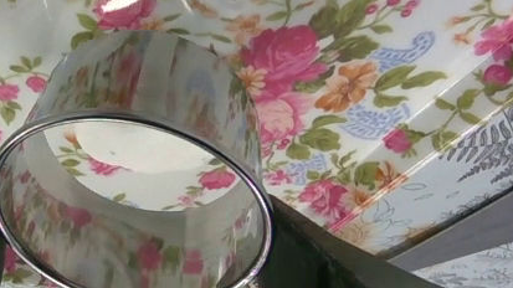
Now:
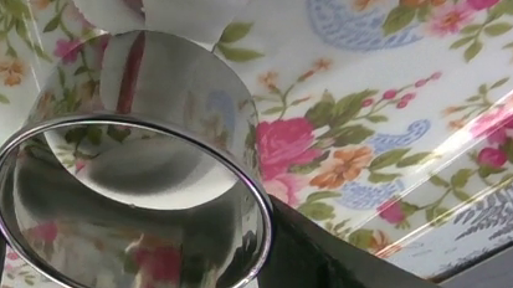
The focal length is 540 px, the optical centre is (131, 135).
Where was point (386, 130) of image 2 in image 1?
[391, 44]
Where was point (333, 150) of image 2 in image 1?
[338, 66]
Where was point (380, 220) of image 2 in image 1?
[386, 150]
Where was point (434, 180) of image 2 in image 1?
[439, 104]
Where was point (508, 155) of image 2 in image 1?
out of view
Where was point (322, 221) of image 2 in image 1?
[326, 149]
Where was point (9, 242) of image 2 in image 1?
on the gripper
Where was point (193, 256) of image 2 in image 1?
moved
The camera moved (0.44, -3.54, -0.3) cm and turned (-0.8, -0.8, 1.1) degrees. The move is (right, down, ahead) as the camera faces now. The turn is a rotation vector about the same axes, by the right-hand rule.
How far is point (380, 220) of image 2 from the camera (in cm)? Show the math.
Match in image 1: (386, 150)
Lens distortion: small
Corrected for the turn = (386, 150) rotated by (0.8, 0.8, -1.1) degrees = (395, 138)
Parallax in y = 138 - 220 = -82 px
Pixels from centre = 138 - 135 = 3 px
Depth = (focal length * move down - pixels from centre * move ahead) / parallax = (540 * (-3.54) - 3 * (-0.3)) / (-82) = (-1911.6 - (-0.9)) / (-82) = -1910.7 / (-82) = 23.3 cm
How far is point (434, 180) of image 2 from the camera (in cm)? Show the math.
Match in image 1: (439, 104)
Lens distortion: small
Corrected for the turn = (439, 104) rotated by (0.8, 0.8, -1.1) degrees = (449, 90)
Parallax in y = 90 - 180 = -90 px
Pixels from centre = 90 - 135 = -45 px
Depth = (focal length * move down - pixels from centre * move ahead) / parallax = (540 * (-3.54) - (-45) * (-0.3)) / (-90) = (-1911.6 - 13.5) / (-90) = -1925.1 / (-90) = 21.4 cm
